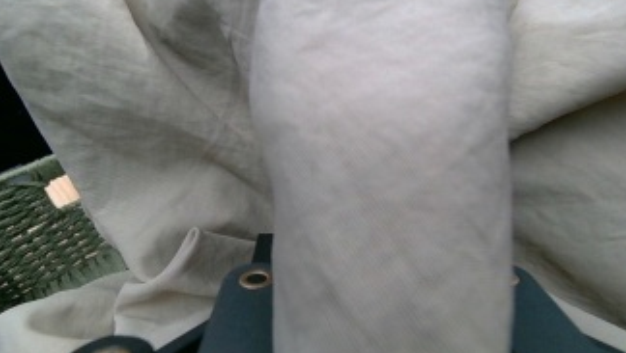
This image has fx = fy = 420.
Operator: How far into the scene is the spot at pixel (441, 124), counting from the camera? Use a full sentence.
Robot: The depth of the spot at pixel (441, 124) is 5.5 cm.
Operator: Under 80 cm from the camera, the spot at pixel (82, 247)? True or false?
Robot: true
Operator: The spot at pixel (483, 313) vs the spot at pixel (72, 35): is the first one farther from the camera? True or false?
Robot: false
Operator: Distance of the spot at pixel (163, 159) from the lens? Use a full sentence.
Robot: The camera is separated from the spot at pixel (163, 159) by 12.3 cm.
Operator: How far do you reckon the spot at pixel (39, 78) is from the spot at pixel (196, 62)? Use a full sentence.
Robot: The distance of the spot at pixel (39, 78) from the spot at pixel (196, 62) is about 4.0 cm.
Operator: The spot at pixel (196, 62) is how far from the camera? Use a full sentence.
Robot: The camera sees the spot at pixel (196, 62) at a depth of 11.6 cm.
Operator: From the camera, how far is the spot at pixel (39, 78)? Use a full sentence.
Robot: Relative to the camera, the spot at pixel (39, 78) sits at a depth of 10.9 cm.
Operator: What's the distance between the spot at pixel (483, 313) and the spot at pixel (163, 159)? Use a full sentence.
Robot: Taking depth into account, the spot at pixel (483, 313) and the spot at pixel (163, 159) are 9.8 cm apart.
